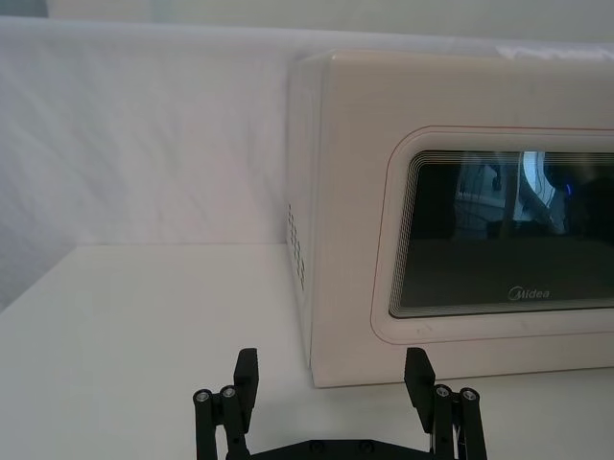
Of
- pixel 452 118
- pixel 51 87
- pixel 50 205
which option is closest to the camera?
pixel 452 118

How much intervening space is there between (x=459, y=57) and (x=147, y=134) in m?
0.413

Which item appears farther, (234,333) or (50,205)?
(50,205)

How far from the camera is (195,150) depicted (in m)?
0.510

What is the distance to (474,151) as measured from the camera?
232 mm

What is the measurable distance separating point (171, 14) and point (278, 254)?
37.2 cm

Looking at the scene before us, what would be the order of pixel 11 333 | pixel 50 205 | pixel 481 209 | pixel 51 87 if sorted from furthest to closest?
pixel 50 205, pixel 51 87, pixel 11 333, pixel 481 209

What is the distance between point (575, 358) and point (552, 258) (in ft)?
0.339

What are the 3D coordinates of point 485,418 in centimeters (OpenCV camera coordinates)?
(12.9, 13.9, 27.7)

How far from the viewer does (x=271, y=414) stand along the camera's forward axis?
28.8 centimetres

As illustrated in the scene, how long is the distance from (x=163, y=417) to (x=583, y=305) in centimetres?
33.5

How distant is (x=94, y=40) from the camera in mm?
446

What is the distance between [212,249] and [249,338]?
208 mm

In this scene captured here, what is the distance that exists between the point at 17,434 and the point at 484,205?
0.360 meters

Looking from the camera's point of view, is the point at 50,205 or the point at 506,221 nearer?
the point at 506,221

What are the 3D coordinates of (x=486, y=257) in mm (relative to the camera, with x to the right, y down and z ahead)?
(126, 19, 271)

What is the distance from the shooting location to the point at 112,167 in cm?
50.8

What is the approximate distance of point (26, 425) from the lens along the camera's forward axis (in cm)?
27.3

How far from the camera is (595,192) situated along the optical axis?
256 mm

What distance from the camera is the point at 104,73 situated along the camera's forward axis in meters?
0.460

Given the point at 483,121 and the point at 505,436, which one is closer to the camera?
the point at 483,121

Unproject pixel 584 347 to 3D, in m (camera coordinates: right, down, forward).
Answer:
(0.225, 0.096, 0.309)

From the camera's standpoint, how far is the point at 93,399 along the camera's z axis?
0.298 metres
